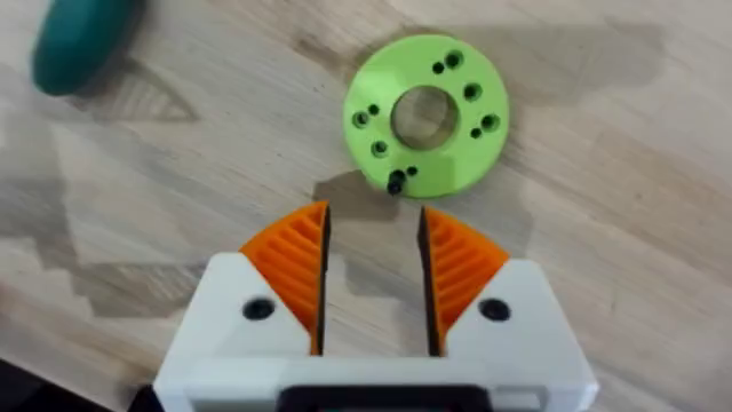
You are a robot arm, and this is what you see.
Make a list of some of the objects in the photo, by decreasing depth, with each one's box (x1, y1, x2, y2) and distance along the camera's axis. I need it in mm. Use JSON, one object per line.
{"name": "green plastic disc", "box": [343, 34, 509, 198], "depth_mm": 226}
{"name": "dark green handle", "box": [32, 0, 140, 96], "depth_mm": 221}

